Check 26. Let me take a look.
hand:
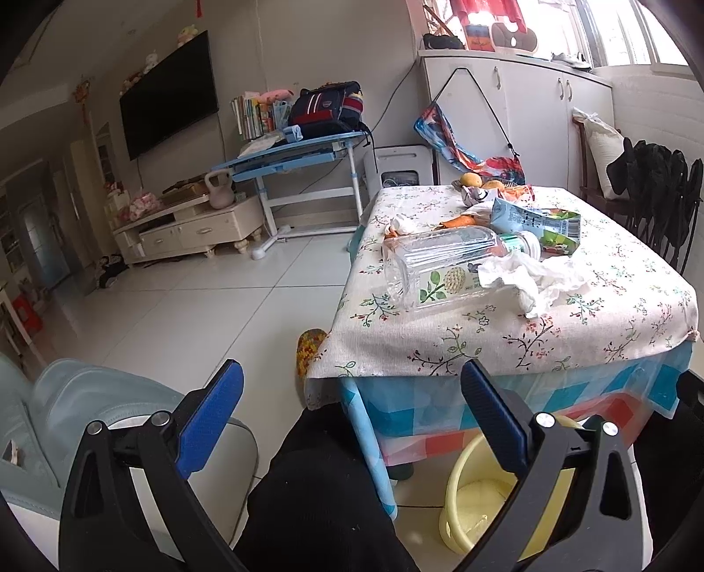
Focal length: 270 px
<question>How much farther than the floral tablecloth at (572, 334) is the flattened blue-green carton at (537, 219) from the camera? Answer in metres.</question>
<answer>Approx. 0.101 m</answer>
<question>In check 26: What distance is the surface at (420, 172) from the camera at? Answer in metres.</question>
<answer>Approx. 1.296 m</answer>
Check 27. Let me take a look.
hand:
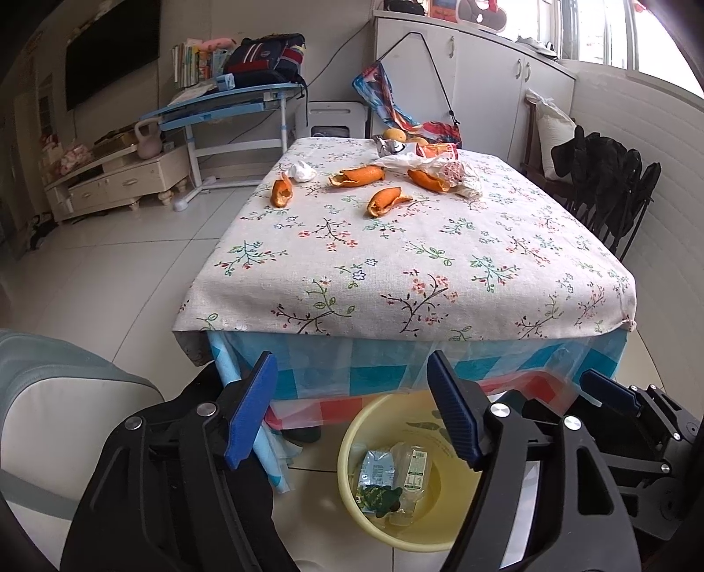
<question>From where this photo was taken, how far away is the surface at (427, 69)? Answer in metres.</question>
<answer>Approx. 0.968 m</answer>
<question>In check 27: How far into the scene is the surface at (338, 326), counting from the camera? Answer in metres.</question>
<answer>Approx. 0.201 m</answer>
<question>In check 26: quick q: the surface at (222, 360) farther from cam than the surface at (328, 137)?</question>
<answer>Nope</answer>
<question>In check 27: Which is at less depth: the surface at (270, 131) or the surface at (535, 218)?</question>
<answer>The surface at (535, 218)</answer>
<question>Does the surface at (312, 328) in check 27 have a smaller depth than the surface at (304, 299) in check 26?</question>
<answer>Yep</answer>
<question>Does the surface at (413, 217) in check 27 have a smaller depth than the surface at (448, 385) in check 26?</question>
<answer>Nope</answer>
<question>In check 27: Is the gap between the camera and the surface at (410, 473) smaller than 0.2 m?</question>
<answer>Nope</answer>
